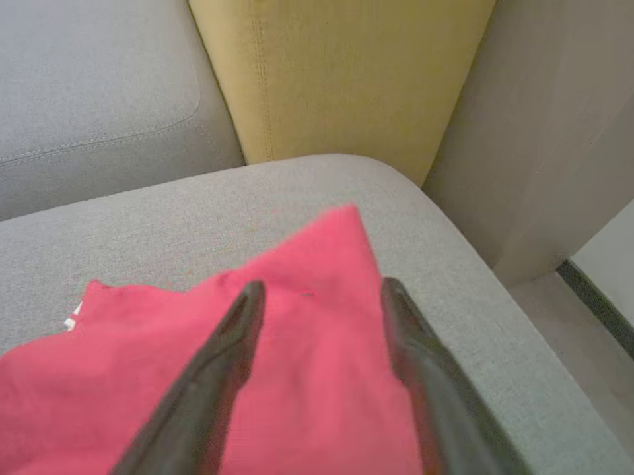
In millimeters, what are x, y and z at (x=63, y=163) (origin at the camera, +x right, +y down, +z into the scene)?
(-311, -90, 398)

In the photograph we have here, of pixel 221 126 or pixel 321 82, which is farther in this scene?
pixel 221 126

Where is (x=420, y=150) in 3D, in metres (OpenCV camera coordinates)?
(0.153, -0.128, 0.491)

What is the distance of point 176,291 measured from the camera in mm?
230

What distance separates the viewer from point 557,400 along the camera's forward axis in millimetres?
201

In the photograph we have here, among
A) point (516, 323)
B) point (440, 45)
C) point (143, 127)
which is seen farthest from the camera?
point (143, 127)

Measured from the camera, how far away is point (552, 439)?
0.184 m

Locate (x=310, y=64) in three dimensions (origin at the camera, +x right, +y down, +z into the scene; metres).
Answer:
(-0.007, -0.181, 0.354)

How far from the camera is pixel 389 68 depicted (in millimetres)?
378

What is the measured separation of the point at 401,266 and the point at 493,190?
316mm

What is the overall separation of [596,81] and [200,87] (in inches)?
19.44

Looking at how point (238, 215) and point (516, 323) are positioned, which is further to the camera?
point (238, 215)

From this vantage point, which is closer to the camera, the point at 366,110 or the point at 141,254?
the point at 141,254

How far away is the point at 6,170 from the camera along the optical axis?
1.254 ft

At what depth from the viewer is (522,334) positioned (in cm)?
23.3

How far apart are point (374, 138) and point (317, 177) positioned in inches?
5.34

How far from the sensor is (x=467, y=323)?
0.773 ft

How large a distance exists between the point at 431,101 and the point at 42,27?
26.54 inches

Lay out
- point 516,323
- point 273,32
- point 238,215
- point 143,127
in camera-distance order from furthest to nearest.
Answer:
1. point 143,127
2. point 273,32
3. point 238,215
4. point 516,323

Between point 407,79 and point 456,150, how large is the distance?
0.193m

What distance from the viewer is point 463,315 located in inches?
9.47

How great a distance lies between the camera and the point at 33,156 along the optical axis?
1.279 feet

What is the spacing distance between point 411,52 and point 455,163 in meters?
0.236
